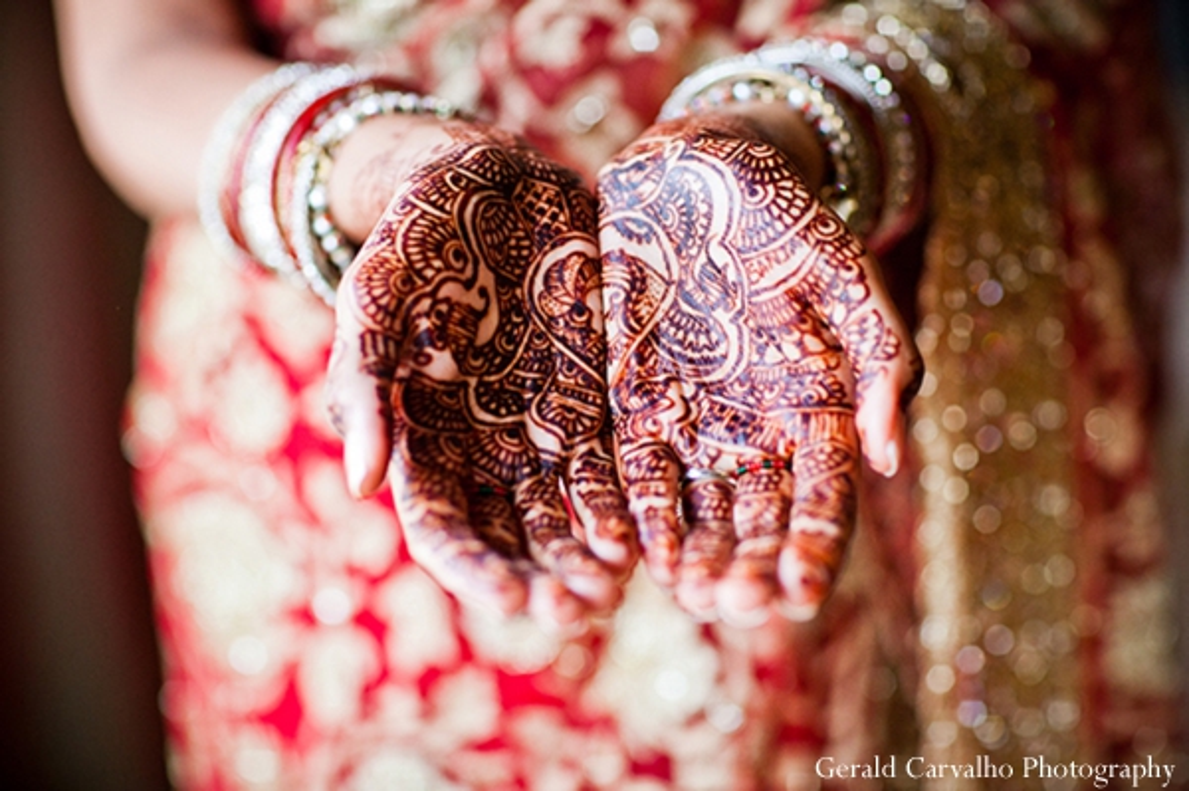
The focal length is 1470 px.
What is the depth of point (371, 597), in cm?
51.6
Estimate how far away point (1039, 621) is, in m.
0.546
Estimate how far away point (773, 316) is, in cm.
38.5
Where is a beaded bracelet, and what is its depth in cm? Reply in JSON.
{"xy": [805, 104], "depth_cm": 46.5}
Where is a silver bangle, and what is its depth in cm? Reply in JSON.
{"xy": [314, 177], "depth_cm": 45.0}
